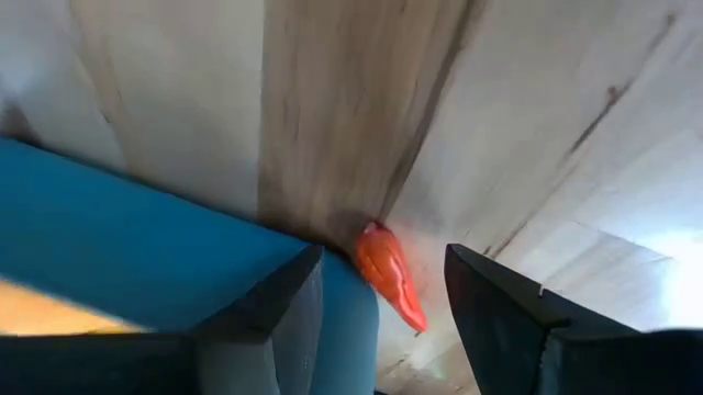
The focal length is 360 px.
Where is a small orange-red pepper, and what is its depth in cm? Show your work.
Pixel: (389, 273)
Opposite edges: (371, 286), (410, 272)
Span in the image = sqrt((410 - 371)^2 + (286 - 272)^2) = 41 px
Physical span ≈ 1.4 cm
Depth = focal length * physical span / span in the image = 360 * 1.4 / 41 = 12.3 cm
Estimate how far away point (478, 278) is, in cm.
8.3
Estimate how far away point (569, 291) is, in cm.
11.8
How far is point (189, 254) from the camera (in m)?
0.10
